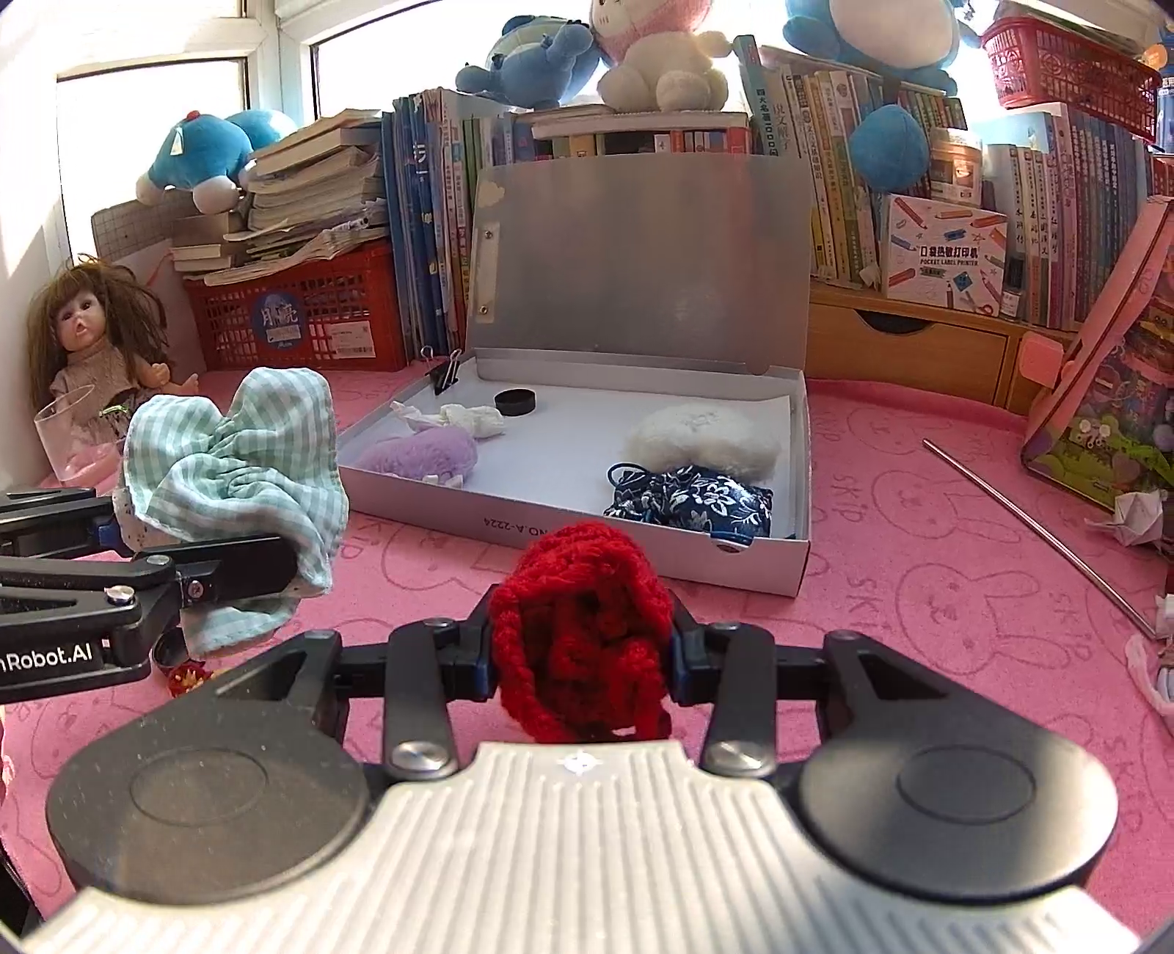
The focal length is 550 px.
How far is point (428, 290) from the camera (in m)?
0.54
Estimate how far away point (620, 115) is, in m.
0.42
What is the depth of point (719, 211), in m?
0.41
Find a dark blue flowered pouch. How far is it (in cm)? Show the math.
Position in the image: (690, 498)
Edges: (610, 482), (770, 516)
Apparent size = √((770 − 610)² + (516 − 482)²) = 164 px
Physical size ≈ 8.6 cm
Distance = focal length × physical size / apparent size = 550 × 8.6 / 164 = 28.8 cm
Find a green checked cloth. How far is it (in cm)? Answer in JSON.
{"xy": [254, 468], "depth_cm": 15.9}
